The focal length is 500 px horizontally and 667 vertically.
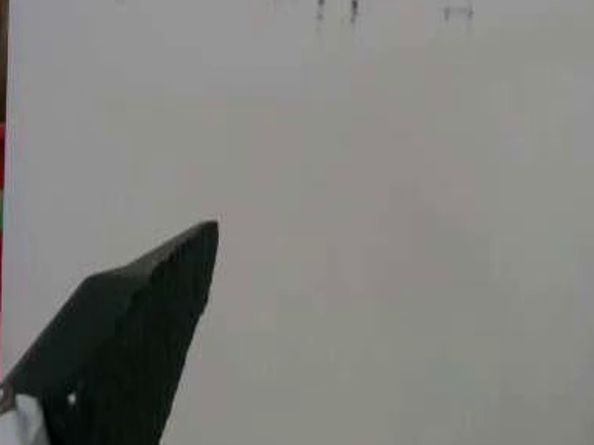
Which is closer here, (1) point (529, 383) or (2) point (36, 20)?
(1) point (529, 383)

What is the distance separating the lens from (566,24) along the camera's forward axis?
430mm

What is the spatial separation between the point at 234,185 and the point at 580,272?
0.33 meters

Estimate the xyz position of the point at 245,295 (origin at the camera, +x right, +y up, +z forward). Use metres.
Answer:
(-0.048, -0.054, 0.507)

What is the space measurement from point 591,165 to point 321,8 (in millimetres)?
274

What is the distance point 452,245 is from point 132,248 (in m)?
0.32

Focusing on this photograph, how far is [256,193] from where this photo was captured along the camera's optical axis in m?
0.50

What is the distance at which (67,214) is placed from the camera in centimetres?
55.3

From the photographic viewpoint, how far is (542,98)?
1.430 feet

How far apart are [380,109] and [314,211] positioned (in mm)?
97

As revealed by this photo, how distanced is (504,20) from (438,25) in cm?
6.1

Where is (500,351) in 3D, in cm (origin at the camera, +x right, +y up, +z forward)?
(19.1, -9.0, 44.7)

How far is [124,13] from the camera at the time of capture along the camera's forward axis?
0.53 m

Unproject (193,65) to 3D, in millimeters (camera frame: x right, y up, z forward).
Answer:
(-99, 115, 517)

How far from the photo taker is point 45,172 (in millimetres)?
559

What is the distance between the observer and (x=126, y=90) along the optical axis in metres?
0.54

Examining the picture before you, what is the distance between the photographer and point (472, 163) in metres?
0.45

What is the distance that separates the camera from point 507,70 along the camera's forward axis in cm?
44.3

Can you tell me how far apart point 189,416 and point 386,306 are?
216mm
